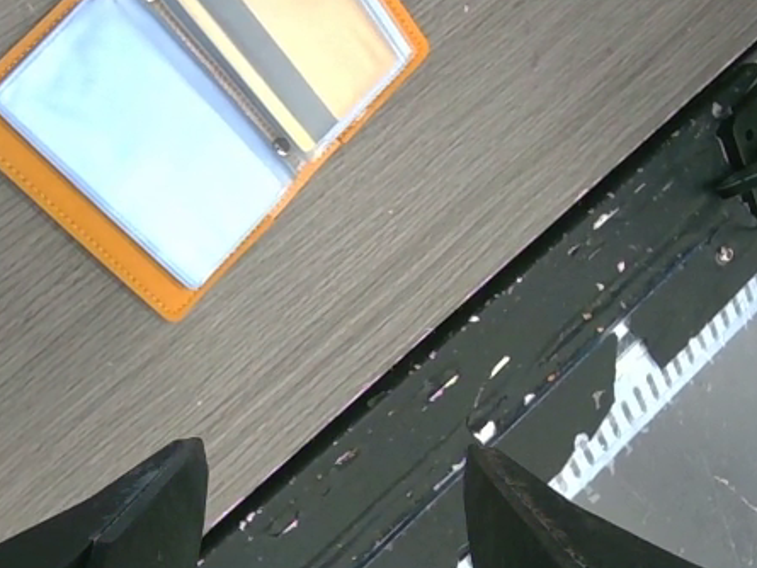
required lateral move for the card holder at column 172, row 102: left
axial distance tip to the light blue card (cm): 15.1
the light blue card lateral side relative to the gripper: left
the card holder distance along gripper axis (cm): 15.9
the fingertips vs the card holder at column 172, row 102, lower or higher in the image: lower
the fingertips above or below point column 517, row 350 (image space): below
